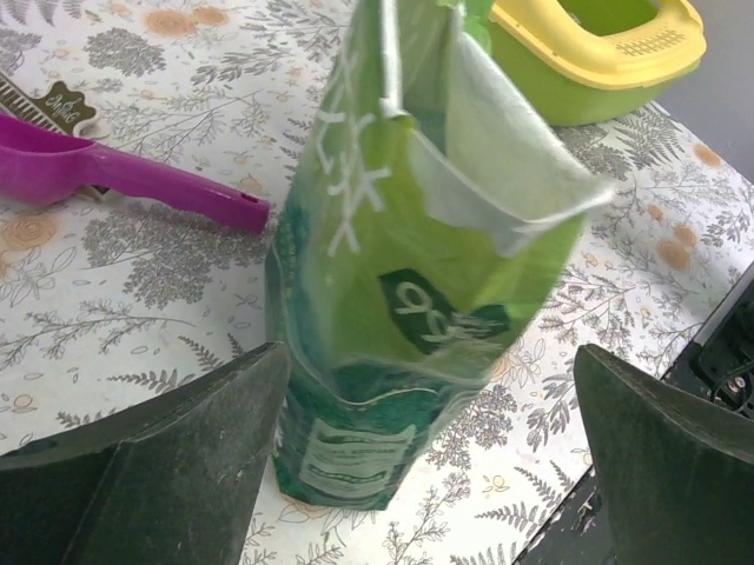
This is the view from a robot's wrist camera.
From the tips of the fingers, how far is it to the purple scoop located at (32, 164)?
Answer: Approx. 28.7 centimetres.
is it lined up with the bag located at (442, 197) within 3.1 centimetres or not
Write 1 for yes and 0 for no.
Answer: 0
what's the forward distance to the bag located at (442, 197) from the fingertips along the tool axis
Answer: Approx. 1.4 centimetres.
